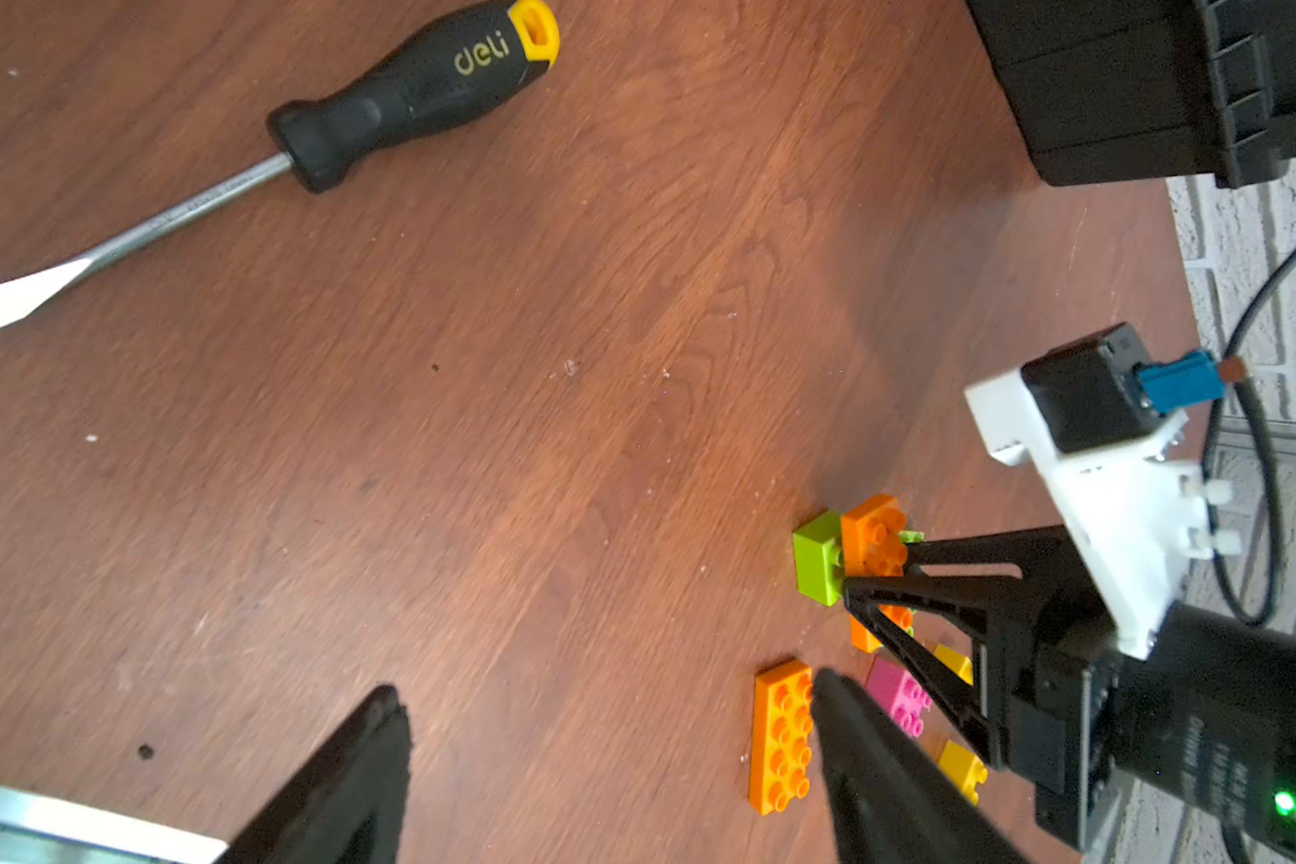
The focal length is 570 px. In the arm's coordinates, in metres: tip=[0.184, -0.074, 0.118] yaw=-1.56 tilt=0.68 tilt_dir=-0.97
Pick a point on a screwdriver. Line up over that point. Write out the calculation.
Screwdriver: pixel (474, 55)
Spot straight below the gripper: (424, 495)
Gap right in the image ≈ 0.012 m
Gap up in the image ≈ 0.127 m
Image right, in the arm's axes = (cos(yaw), sin(yaw)) = (cos(-1.56), sin(-1.56)) = (0.011, -1.000)
Image up, in the arm's axes = (-sin(yaw), cos(yaw)) = (1.000, 0.011)
Move = gap right × image right + gap up × image up = 0.012 × (0.011, -1.000) + 0.127 × (1.000, 0.011) = (0.127, -0.011) m
Target = tip + move = (0.184, -0.074) + (0.127, -0.011) = (0.311, -0.085) m
Distance to move = √(0.127² + (-0.011)²) = 0.127 m
Lined up before moving (within 0.02 m)? 0.127 ≥ 0.02, so no
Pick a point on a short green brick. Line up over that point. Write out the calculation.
Short green brick: pixel (821, 576)
Spot straight below the gripper: (424, 495)
Gap right in the image ≈ 0.186 m
Gap up in the image ≈ -0.069 m
Image right, in the arm's axes = (cos(yaw), sin(yaw)) = (cos(-1.56), sin(-1.56)) = (0.011, -1.000)
Image up, in the arm's axes = (-sin(yaw), cos(yaw)) = (1.000, 0.011)
Move = gap right × image right + gap up × image up = 0.186 × (0.011, -1.000) + (-0.069) × (1.000, 0.011) = (-0.067, -0.187) m
Target = tip + move = (0.184, -0.074) + (-0.067, -0.187) = (0.117, -0.261) m
Distance to move = √((-0.067)² + (-0.187)²) = 0.199 m
Lined up before moving (within 0.02 m)? 0.199 ≥ 0.02, so no
